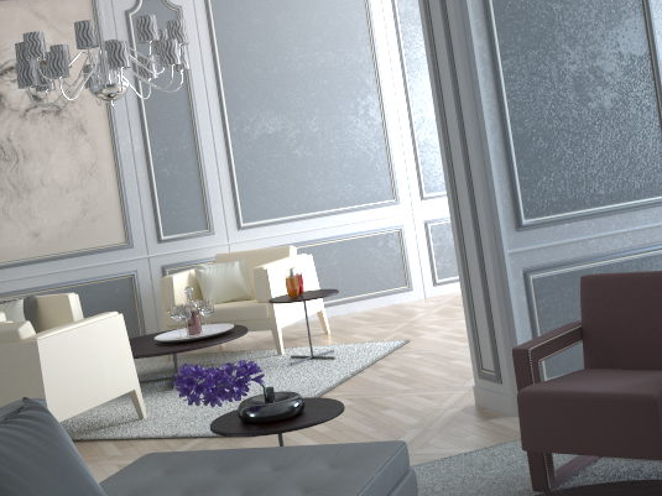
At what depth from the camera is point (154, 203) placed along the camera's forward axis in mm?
7667

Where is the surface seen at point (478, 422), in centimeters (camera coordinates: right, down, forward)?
(60, 70, 455)

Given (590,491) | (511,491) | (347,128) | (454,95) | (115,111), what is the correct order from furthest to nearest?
(347,128) > (115,111) > (454,95) > (511,491) > (590,491)

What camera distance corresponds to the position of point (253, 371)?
332cm

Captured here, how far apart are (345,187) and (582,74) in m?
3.68

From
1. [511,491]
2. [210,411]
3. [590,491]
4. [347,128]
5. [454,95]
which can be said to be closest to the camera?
[590,491]

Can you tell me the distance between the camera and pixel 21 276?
7361 millimetres

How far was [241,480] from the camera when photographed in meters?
2.83

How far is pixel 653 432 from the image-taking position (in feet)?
10.3

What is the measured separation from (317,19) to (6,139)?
7.97 ft

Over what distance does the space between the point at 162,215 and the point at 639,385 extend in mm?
4934

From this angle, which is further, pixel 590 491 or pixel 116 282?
pixel 116 282

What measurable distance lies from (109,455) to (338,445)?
6.95ft

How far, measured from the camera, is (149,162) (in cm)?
764

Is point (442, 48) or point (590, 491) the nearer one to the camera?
point (590, 491)

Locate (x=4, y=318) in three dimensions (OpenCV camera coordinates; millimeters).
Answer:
(-1863, 401, 6259)

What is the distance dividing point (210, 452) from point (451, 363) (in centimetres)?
285

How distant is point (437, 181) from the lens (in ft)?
27.7

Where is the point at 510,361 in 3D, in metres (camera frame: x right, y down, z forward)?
(0.73, 0.46, 4.56)

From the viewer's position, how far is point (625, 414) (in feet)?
10.5

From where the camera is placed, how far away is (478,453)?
4060 mm

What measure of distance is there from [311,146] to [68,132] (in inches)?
69.8
